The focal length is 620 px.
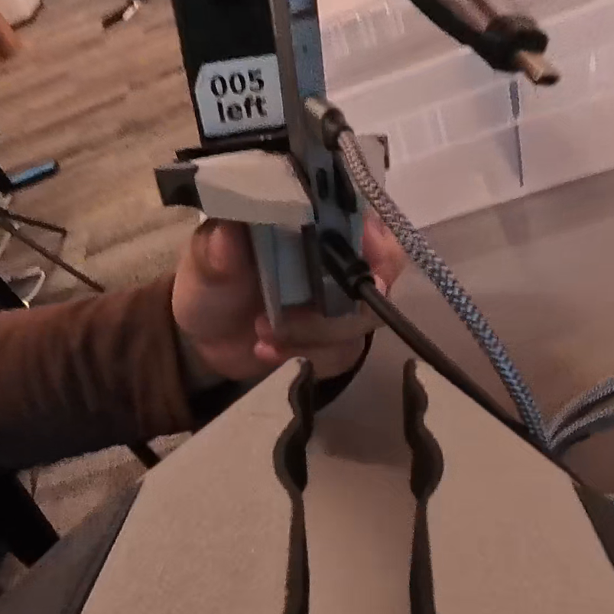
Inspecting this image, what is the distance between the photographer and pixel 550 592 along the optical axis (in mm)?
69

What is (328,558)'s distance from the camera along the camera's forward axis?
0.26 metres

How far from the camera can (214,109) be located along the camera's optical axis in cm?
30.8

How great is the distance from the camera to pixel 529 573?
0.236 feet

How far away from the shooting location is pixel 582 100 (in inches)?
14.34

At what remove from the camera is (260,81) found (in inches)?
12.02

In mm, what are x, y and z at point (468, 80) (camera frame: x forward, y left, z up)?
(350, -89, 115)

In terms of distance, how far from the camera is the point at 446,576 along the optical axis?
0.07 m

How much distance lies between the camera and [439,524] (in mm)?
82

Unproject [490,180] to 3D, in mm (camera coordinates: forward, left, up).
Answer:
(396, -118, 74)

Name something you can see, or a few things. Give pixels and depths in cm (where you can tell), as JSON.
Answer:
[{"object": "loose plug", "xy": [533, 62], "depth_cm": 10.4}, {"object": "black cable", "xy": [390, 316]}, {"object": "braided grey cable", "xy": [422, 261]}]
